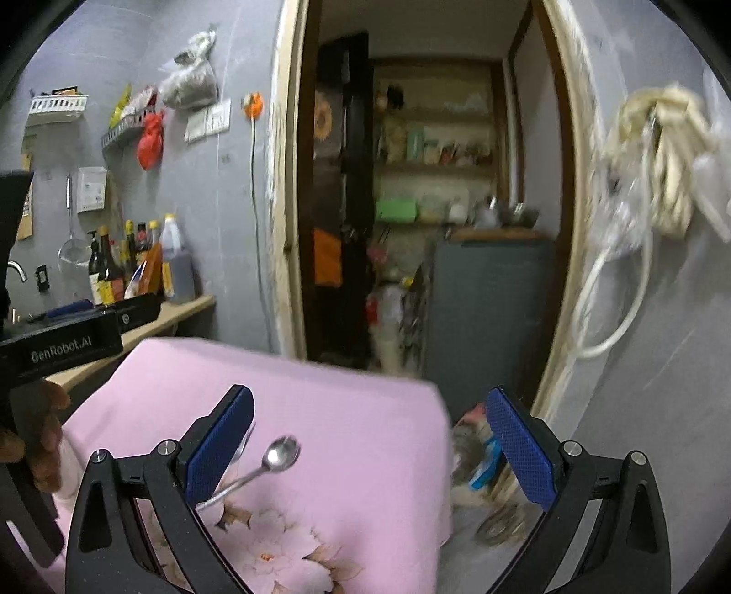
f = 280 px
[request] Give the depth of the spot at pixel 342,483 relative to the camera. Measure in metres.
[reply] Approximately 0.226 metres.
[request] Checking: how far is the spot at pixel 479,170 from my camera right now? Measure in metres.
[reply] Its depth is about 1.580 metres.
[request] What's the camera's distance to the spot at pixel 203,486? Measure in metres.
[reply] Around 0.060 metres.
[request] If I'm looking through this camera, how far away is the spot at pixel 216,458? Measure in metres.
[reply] Roughly 0.071 metres.
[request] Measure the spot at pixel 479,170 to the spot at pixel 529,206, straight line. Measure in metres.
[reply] The distance is about 0.514 metres.
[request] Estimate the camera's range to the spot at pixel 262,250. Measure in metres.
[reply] It's about 0.645 metres away.
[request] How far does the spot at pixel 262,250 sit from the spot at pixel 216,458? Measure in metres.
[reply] Best guess: 0.640 metres.
